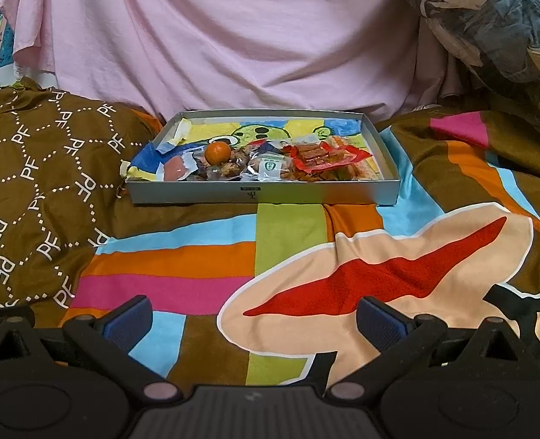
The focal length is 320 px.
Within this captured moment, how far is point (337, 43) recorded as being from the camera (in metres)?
0.53

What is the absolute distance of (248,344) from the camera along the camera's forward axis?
0.27 meters

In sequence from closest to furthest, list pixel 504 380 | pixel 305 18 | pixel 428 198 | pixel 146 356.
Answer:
1. pixel 504 380
2. pixel 146 356
3. pixel 428 198
4. pixel 305 18

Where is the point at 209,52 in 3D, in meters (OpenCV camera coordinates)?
(-0.111, -0.312, 0.534)

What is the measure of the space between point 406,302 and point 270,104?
0.43 meters

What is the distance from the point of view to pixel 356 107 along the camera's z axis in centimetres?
55.3

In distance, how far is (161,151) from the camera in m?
0.48

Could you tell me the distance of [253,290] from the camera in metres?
0.32

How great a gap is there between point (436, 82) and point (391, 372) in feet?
2.08

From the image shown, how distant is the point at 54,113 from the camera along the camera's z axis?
403mm

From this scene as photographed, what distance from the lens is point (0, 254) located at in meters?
0.28

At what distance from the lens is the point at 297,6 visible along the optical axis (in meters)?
0.52

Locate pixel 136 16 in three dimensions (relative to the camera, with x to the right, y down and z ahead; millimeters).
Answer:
(-255, -399, 494)

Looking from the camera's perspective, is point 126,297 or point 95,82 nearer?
point 126,297

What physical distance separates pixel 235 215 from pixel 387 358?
0.32 meters

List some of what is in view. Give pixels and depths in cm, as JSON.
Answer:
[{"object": "pink sheet", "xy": [208, 21], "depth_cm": 51.4}, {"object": "bedspread", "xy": [295, 258], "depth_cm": 33.3}]

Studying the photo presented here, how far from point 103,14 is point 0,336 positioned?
0.64 metres

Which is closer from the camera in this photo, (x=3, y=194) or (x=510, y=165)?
(x=3, y=194)
